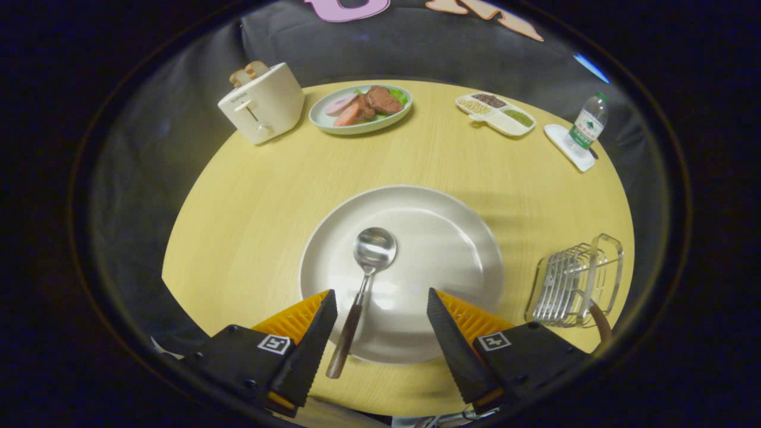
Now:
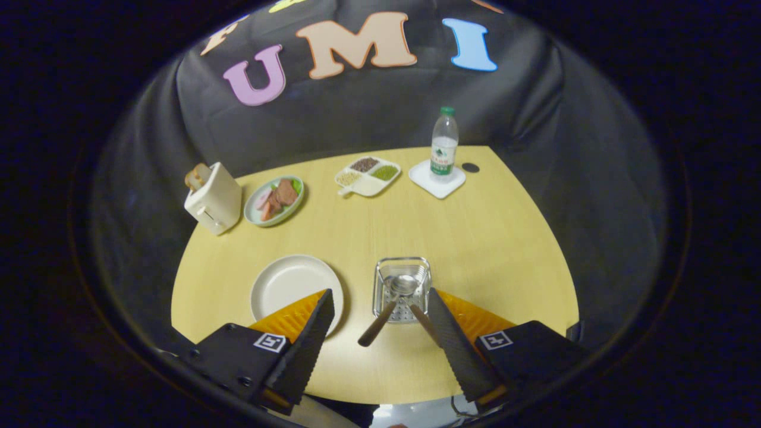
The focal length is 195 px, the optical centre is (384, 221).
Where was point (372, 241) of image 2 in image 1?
[521, 193]
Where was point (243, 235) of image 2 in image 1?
[300, 144]
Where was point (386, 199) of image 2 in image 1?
[524, 146]
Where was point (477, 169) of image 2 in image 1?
[596, 156]
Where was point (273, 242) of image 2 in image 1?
[355, 161]
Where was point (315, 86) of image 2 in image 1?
[428, 16]
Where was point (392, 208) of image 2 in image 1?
[536, 160]
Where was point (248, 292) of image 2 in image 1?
[289, 238]
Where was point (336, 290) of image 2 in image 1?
[481, 261]
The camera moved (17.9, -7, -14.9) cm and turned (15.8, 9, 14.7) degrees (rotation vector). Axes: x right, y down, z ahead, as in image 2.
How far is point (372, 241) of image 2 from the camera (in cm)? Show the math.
In image 1: (521, 193)
Lens distortion: too large to triangulate
Estimated depth ≈ 42.0 cm
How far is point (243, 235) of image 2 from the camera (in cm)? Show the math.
In image 1: (300, 144)
Lens distortion: too large to triangulate
Estimated depth ≈ 47.4 cm
